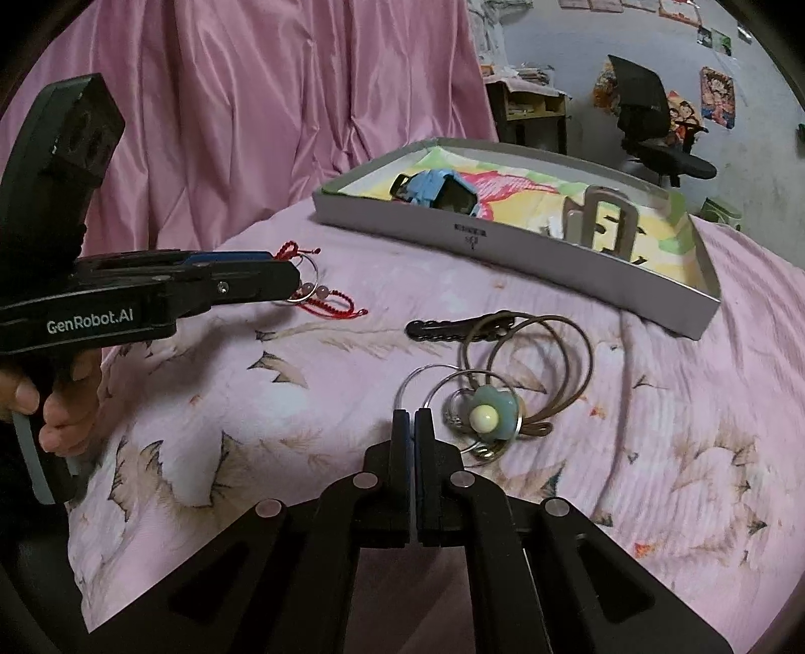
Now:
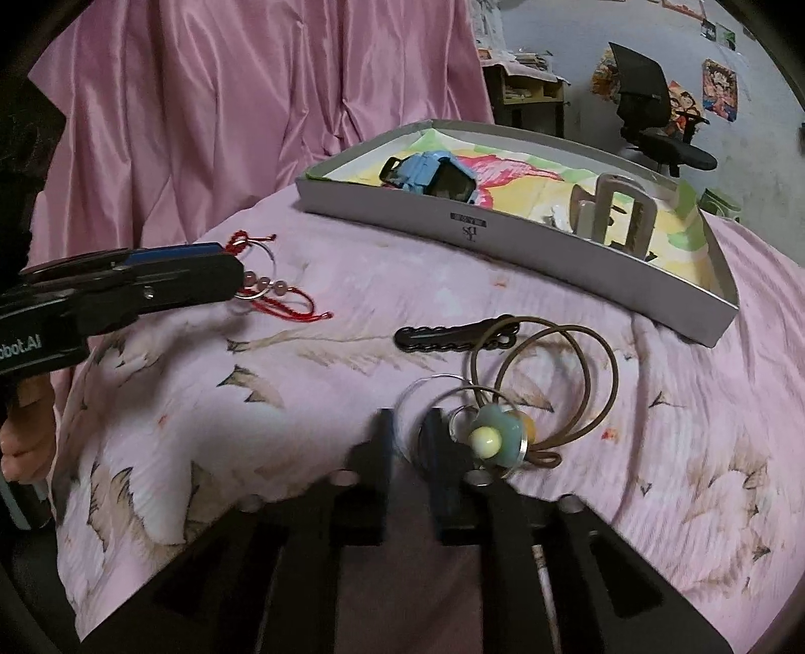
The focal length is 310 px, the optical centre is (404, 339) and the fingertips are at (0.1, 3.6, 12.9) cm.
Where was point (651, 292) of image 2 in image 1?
[636, 290]
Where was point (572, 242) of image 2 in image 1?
[564, 248]
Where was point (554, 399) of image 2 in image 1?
[546, 382]
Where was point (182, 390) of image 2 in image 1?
[214, 373]
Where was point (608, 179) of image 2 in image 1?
[594, 190]
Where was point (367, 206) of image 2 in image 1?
[379, 219]
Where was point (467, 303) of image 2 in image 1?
[469, 302]
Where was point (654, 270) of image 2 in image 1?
[639, 271]
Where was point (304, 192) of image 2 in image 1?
[320, 206]
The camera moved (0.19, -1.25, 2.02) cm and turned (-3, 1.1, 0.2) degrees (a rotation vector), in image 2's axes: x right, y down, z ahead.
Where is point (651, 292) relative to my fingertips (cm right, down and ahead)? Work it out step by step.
In image 1: (636, 290)
Lens distortion: too large to triangulate
Estimated depth ≈ 13.0 cm
Right of the camera ≈ 13.7 cm
Down from the camera ≈ -2.6 cm
From the fingertips = (right, down, depth) - fingertips = (13.7, -2.6, 13.0) - (0.1, 3.6, 12.9) = (13.6, -6.2, 0.1) cm
Between the fingers? no
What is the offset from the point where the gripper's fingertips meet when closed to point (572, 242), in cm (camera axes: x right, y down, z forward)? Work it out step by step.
In image 1: (564, 248)
Lens distortion: too large to triangulate
Estimated depth ≈ 14.4 cm
Right of the camera ≈ 9.1 cm
Down from the camera ≈ -5.3 cm
From the fingertips = (right, down, depth) - fingertips = (9.1, -5.3, 14.4) - (0.1, 3.6, 12.9) = (9.0, -8.9, 1.5) cm
Between the fingers? no
